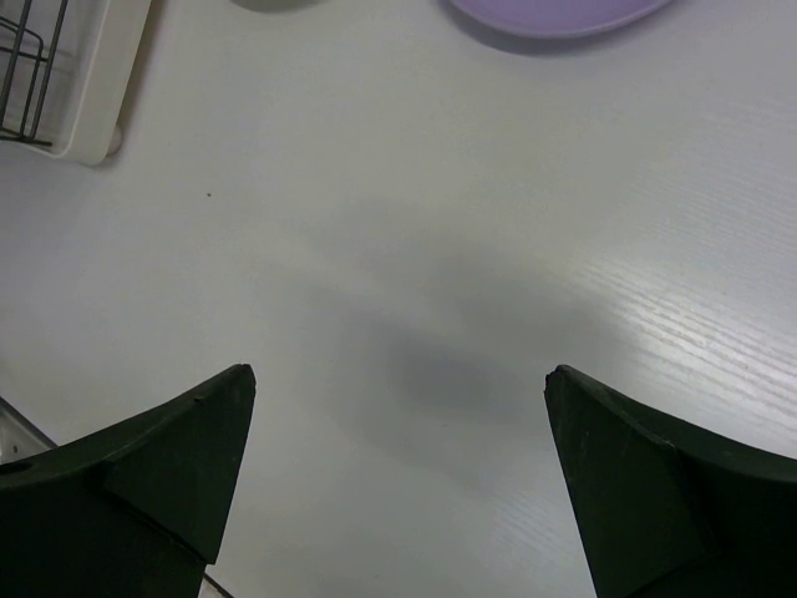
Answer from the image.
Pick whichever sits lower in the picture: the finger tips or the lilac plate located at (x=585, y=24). The finger tips
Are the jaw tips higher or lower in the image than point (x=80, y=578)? Higher
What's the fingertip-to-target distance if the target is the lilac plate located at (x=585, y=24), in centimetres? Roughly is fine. About 24 centimetres
